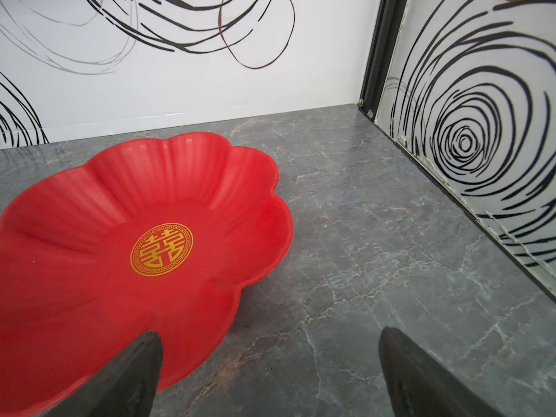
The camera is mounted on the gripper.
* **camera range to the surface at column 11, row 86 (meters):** 0.363
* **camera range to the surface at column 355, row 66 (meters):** 0.442
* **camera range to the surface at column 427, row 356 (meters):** 0.076
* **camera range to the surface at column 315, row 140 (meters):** 0.361
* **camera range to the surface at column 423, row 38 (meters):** 0.353
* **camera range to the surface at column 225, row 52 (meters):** 0.389
